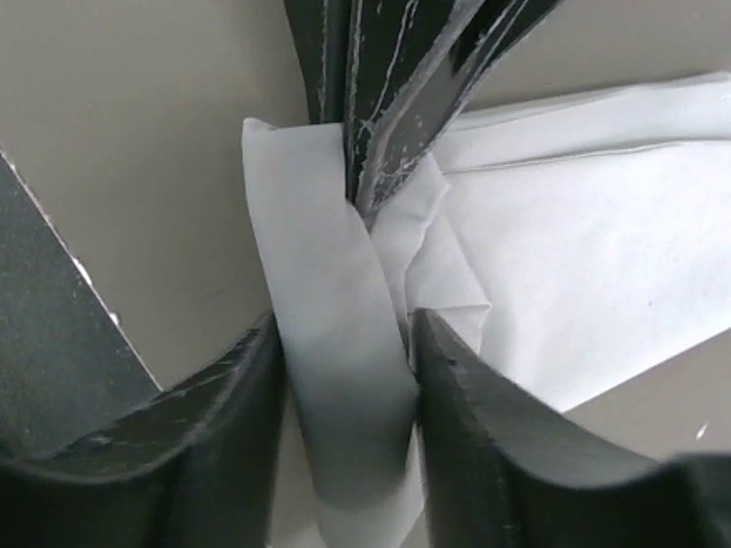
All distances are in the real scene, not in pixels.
Point <7, 185> and point <667, 268> are 174mm apart.
Between point <630, 30> and point <620, 233>, the distance is 61mm.
Of the pair point <7, 185> and point <667, 268>, the one farther out is point <667, 268>.
Along the camera's viewing axis, point <432, 291> is 156mm out.
The camera's distance to point <620, 233> comes out to 183mm.
The image puts point <630, 30> at a depth of 187mm.
From the lens, point <505, 327> is about 168mm away.
From the viewpoint of this photo, point <650, 308> is 189mm away.
